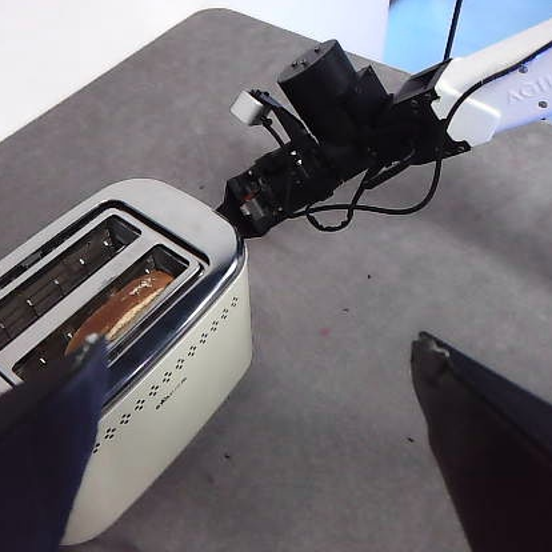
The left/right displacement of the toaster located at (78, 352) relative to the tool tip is 36 mm left.
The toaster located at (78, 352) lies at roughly 119 mm from the camera.
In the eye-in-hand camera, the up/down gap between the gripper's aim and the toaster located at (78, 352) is 8 mm up.
